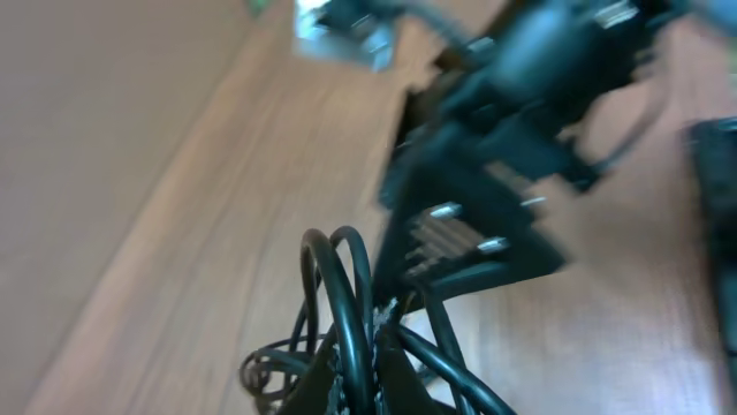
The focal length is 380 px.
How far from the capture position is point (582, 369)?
0.334m

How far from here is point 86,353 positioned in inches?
19.34

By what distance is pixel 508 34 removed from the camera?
0.145m

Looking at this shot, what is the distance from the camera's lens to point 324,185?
0.528 m

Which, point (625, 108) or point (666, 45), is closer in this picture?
point (625, 108)

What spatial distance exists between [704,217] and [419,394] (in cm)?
43.2

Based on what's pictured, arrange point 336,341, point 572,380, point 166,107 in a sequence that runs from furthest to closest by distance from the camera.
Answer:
point 166,107
point 572,380
point 336,341

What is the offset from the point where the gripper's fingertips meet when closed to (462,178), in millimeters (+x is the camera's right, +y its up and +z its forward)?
(30, 43, 22)

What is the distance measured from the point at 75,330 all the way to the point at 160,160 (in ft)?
0.937

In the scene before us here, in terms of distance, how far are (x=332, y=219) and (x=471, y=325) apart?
217 mm

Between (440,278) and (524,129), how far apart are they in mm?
65

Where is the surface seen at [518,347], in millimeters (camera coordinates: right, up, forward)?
(143, -134, 357)

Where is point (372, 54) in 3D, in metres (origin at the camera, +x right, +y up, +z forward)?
(0.001, 0.062, 0.151)

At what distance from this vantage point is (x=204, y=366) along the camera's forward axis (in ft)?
1.431

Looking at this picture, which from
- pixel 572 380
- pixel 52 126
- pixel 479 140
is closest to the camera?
pixel 479 140

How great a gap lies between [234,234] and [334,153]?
183mm

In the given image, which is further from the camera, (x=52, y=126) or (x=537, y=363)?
(x=52, y=126)

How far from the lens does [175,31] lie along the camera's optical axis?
0.652 m

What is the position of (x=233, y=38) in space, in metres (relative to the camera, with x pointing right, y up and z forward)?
(-0.287, 0.356, 0.783)

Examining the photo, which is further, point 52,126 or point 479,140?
point 52,126

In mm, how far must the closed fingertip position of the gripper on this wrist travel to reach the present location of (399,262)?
56

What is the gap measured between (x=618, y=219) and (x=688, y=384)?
158 mm

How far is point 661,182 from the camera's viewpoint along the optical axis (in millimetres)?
400

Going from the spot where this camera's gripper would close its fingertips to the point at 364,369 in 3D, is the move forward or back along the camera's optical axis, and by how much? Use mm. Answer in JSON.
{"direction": "back", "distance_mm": 20}

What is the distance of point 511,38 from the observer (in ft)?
0.471

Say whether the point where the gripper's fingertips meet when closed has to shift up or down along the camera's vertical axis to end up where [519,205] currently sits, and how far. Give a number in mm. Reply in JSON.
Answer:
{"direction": "up", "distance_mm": 34}

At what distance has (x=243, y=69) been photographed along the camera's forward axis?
2.418ft
